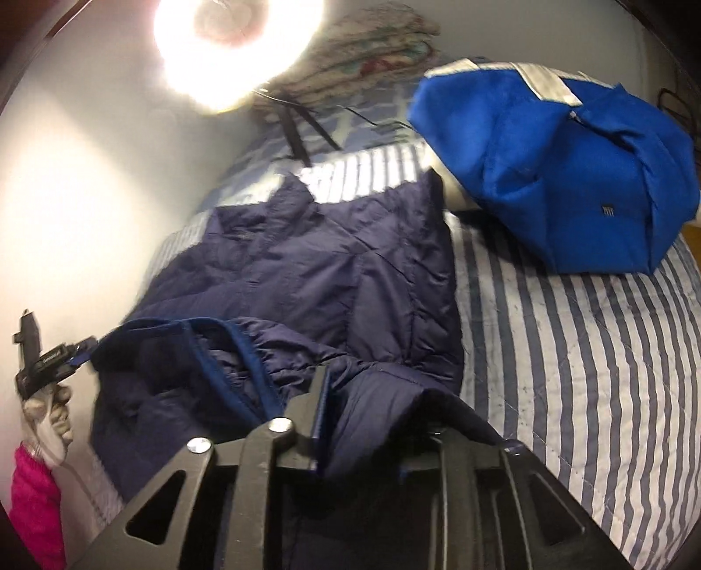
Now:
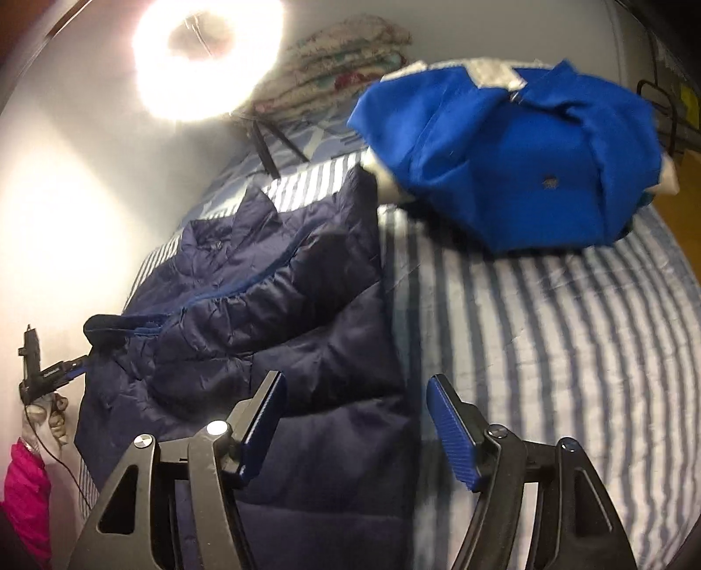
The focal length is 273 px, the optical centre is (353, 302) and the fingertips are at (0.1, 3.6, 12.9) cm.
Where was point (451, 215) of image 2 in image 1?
[519, 233]
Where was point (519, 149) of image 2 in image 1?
[583, 173]
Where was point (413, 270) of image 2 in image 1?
[472, 280]
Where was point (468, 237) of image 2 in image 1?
[525, 251]
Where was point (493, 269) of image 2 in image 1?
[547, 285]
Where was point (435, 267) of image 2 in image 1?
[494, 278]
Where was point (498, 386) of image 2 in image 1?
[553, 400]
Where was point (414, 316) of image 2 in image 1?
[477, 328]
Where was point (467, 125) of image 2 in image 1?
[538, 140]
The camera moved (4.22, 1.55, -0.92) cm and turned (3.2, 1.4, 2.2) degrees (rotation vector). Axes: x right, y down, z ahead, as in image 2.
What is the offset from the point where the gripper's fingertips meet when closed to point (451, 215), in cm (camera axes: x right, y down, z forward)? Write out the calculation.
Same point in image 1: (519, 233)
Lens distortion: too large to triangulate
Depth by eye ≈ 18.0 cm
Right of the camera ≈ 7.1 cm
Down from the camera ≈ -6.2 cm
Offset = (right, down, depth) − fingertips = (7.1, -6.2, 18.0) − (0.1, 3.6, 12.9) = (7.0, -9.8, 5.1) cm
Is that point where the fingertips would close? no
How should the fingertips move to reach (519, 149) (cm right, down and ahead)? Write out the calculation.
Same point in image 1: (583, 173)
Lens distortion: too large to triangulate
Depth by eye ≈ 13.6 cm
Right of the camera ≈ 11.2 cm
Down from the camera ≈ -10.3 cm
Offset = (right, down, depth) − fingertips = (11.2, -10.3, 13.6) − (0.1, 3.6, 12.9) = (11.1, -13.9, 0.7) cm
Is that point where the fingertips would close? no
